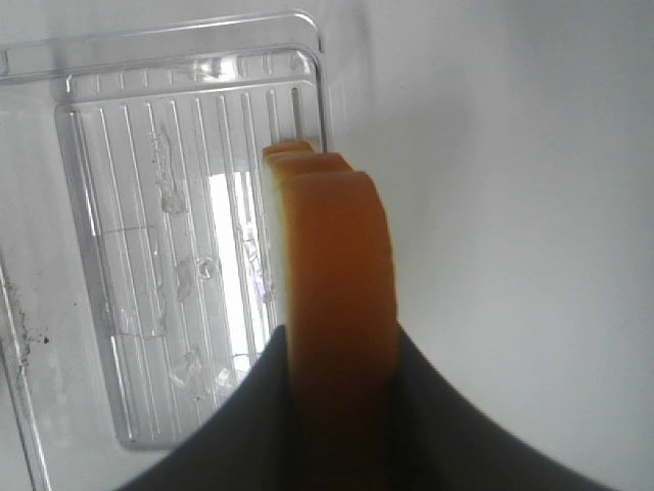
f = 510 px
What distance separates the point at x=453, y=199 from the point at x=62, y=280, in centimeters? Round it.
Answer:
19 cm
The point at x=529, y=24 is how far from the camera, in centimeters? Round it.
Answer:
20 cm
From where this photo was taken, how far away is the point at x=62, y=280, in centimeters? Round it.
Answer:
24 cm
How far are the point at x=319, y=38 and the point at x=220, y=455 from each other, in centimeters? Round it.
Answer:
18 cm
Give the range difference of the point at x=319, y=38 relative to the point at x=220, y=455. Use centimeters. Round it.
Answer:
14 cm
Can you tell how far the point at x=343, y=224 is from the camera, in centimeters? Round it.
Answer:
9 cm
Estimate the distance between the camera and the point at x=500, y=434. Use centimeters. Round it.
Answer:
7 cm
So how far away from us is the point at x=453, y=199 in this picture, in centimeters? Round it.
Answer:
22 cm
